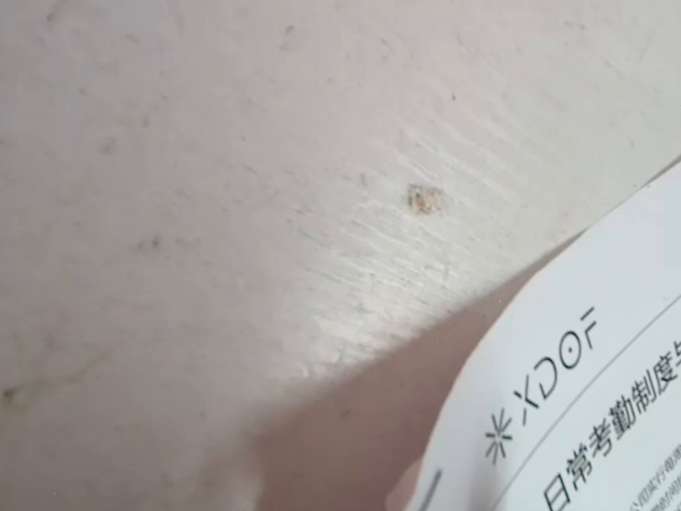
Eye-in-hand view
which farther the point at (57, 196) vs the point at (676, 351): point at (676, 351)
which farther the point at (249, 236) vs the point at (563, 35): point at (563, 35)
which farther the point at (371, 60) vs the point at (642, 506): point at (642, 506)
